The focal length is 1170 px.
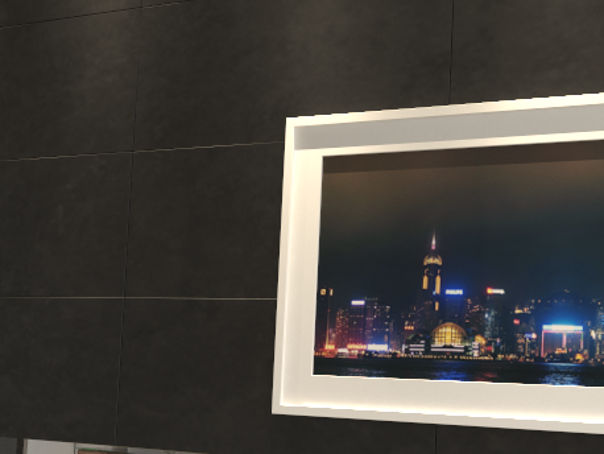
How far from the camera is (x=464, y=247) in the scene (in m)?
2.97

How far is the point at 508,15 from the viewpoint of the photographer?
9.92 ft

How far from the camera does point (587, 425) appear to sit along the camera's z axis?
276cm

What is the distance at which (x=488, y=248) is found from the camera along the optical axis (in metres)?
2.94

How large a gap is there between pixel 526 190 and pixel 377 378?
1.96 ft

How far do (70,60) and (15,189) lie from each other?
1.44 ft

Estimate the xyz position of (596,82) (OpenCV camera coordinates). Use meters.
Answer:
(0.70, -0.34, 2.90)

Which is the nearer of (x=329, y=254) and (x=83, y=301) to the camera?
(x=329, y=254)

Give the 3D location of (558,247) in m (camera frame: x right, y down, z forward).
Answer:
(0.61, 0.05, 2.87)

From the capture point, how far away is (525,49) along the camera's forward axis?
2.99 meters

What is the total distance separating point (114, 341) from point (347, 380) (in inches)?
29.9

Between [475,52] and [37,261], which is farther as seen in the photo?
[37,261]

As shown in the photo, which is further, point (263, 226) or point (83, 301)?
point (83, 301)

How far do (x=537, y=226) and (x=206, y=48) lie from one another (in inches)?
43.7

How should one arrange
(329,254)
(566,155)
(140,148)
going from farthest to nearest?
(140,148)
(329,254)
(566,155)

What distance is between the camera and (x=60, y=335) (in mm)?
3479

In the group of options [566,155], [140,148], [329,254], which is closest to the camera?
[566,155]

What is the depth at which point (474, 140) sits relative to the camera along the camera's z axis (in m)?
3.00

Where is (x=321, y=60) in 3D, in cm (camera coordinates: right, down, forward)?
(5, -45, 324)

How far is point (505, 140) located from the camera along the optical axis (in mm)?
2963

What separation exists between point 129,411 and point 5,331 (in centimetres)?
53

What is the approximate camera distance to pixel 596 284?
2.82 metres

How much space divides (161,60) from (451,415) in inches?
53.5
